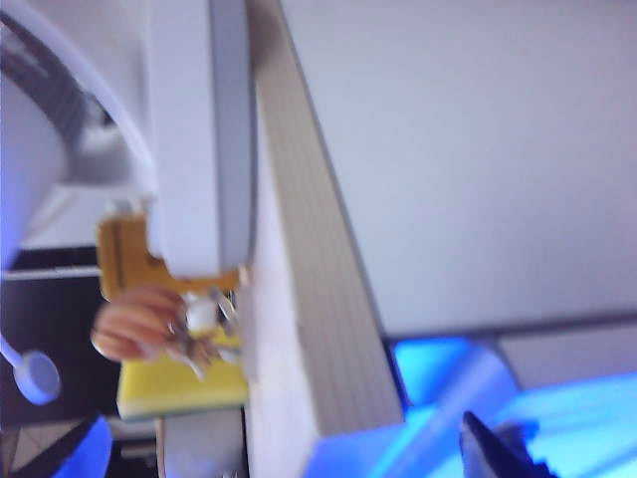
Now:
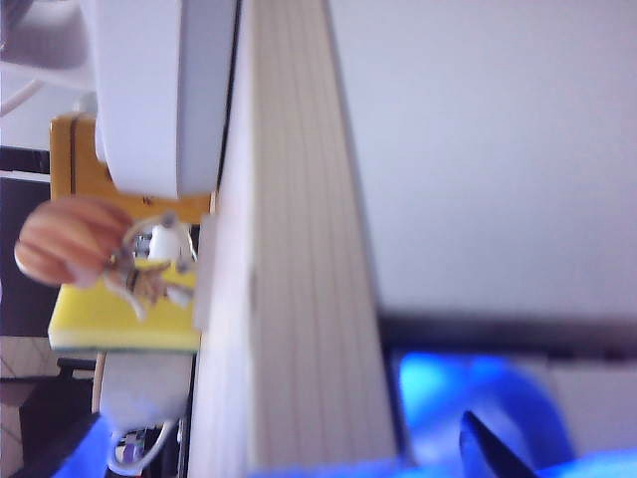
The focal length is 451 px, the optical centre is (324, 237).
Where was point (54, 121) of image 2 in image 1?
[100, 226]
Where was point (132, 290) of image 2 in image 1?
[190, 356]
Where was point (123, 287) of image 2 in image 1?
[183, 354]
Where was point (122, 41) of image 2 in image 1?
[171, 168]
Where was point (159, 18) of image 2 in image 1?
[196, 148]
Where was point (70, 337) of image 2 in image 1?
[137, 406]
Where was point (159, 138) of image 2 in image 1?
[203, 231]
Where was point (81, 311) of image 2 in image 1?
[144, 383]
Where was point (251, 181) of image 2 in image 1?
[284, 261]
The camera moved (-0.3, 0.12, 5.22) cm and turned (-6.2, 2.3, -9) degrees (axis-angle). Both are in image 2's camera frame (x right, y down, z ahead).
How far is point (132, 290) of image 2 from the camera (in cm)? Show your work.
In image 1: (190, 356)
Lens distortion: small
Corrected for the turn = (190, 356) rotated by (6.2, -2.3, 9) degrees = (160, 283)
Shift in x = 160 − 132 = 28 px
Pixels from centre = 160 − 324 = -164 px
Depth = (focal length × move right − pixels from centre × move ahead) ÷ shift = (451 × (-0.3) − (-164) × 5.22) ÷ 28 = (-135.3 − (-856.08)) ÷ 28 = 720.78 ÷ 28 = 25.7 cm
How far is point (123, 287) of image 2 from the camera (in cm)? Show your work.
In image 1: (183, 354)
Lens distortion: small
Corrected for the turn = (183, 354) rotated by (6.2, -2.3, 9) degrees = (153, 280)
Shift in x = 153 − 123 = 30 px
Pixels from centre = 153 − 324 = -171 px
Depth = (focal length × move right − pixels from centre × move ahead) ÷ shift = (451 × (-0.3) − (-171) × 5.22) ÷ 30 = (-135.3 − (-892.62)) ÷ 30 = 757.32 ÷ 30 = 25.2 cm
